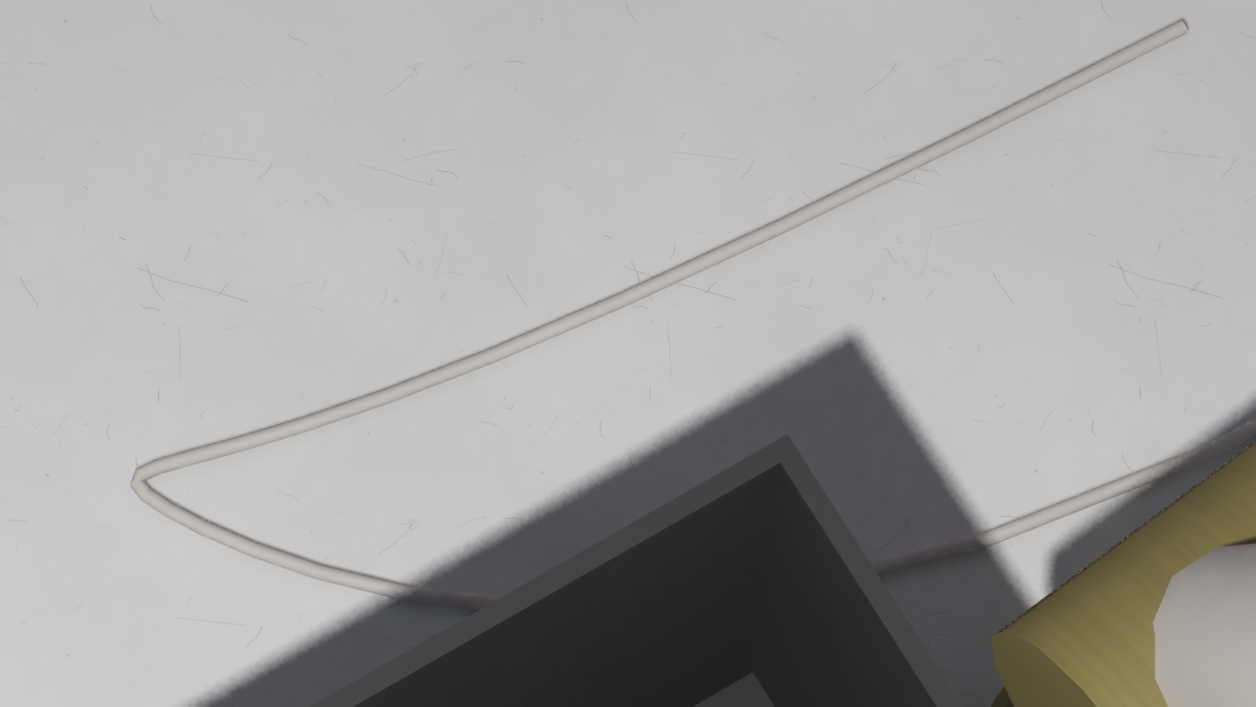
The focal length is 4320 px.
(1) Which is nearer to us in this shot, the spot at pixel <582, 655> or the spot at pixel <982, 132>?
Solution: the spot at pixel <582, 655>
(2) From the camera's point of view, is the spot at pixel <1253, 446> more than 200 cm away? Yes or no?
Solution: no
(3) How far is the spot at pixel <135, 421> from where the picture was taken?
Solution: 141 cm
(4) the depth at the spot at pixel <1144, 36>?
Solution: 146 cm
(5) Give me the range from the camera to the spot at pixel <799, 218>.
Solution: 143 cm
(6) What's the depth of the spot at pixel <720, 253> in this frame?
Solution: 143 cm
